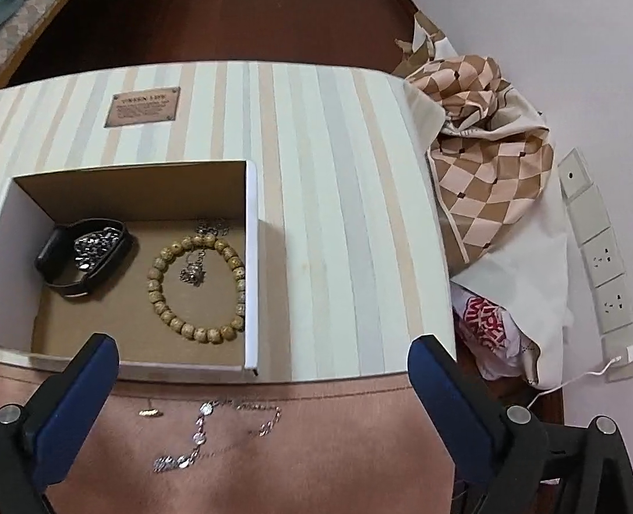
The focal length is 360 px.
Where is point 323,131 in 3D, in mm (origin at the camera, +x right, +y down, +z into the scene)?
(8, -112, 309)

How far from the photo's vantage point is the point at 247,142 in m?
0.294

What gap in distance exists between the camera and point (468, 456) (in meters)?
0.072

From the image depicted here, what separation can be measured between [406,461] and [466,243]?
1.534ft

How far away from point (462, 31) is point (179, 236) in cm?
107.1

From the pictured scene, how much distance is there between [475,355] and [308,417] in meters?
0.553

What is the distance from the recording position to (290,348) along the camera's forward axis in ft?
0.768

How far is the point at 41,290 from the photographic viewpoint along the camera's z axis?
0.714 feet

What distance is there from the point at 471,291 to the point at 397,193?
0.402 m

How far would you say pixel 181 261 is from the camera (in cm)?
24.5

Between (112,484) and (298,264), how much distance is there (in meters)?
0.209

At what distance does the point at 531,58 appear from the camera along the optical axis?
0.625 m

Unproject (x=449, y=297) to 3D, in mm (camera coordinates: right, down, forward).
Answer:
(104, 32, 266)

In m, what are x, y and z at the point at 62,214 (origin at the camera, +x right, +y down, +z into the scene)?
(-0.195, -0.031, 0.226)

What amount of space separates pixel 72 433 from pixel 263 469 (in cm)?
16.7

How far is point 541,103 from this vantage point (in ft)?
2.087

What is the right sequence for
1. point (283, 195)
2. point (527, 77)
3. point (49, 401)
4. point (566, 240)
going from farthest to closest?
point (527, 77), point (566, 240), point (283, 195), point (49, 401)

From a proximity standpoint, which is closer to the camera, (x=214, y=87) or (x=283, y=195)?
(x=283, y=195)

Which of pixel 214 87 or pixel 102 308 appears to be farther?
pixel 214 87

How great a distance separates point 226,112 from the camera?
30.6 cm

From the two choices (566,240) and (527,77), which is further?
(527,77)

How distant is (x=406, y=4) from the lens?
1175mm

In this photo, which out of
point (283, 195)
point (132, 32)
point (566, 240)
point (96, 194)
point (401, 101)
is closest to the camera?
point (96, 194)
